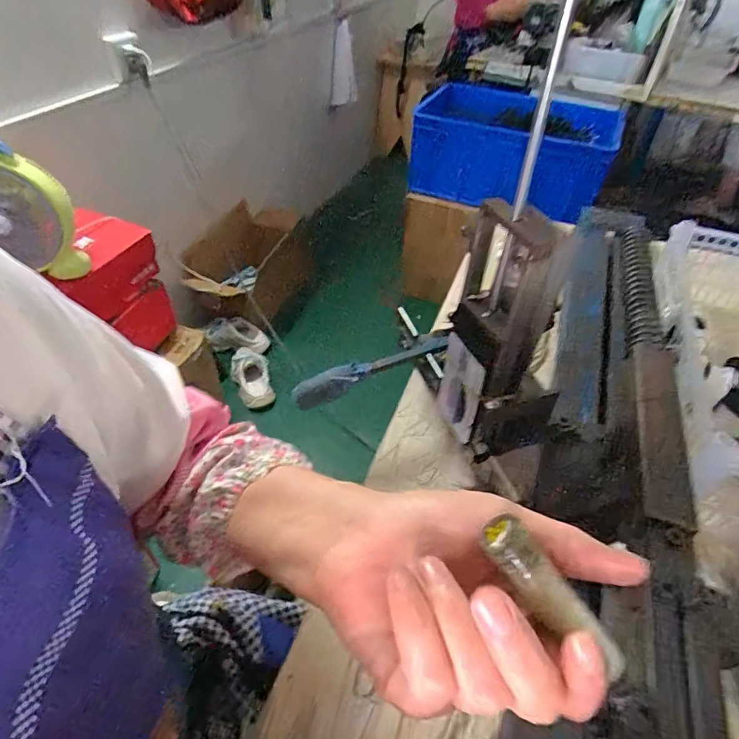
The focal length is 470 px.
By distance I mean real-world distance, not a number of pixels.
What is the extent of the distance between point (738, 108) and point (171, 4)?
4.779 feet

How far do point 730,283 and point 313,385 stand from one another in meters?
0.592

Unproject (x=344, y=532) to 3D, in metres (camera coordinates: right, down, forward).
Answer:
(-0.011, 0.075, 0.217)

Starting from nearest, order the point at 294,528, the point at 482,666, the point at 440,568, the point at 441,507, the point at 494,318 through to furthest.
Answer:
the point at 482,666
the point at 440,568
the point at 441,507
the point at 294,528
the point at 494,318

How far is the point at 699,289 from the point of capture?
63.9 centimetres

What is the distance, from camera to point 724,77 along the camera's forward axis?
1.308m

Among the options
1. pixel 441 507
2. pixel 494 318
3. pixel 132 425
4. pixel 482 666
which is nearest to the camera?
pixel 482 666

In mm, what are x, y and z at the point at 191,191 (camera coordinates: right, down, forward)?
(-516, -516, 1359)

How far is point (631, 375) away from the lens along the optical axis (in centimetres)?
43.7

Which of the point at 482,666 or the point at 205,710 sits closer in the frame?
the point at 482,666

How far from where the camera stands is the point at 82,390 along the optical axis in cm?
23.3

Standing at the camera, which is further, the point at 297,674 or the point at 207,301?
the point at 207,301

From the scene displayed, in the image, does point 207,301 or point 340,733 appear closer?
point 340,733

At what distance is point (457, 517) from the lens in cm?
20.6

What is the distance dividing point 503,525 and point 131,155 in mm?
1475

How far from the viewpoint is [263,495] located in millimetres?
272

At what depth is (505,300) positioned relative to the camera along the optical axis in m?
0.341

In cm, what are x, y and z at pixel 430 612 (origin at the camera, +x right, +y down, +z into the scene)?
(2.2, 9.0, 17.3)

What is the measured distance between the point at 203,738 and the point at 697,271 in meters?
0.752

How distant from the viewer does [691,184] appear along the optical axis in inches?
90.01

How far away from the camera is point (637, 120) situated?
1406 mm

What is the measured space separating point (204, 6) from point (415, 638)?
1494 millimetres

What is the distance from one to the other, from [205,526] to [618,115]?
1624 millimetres
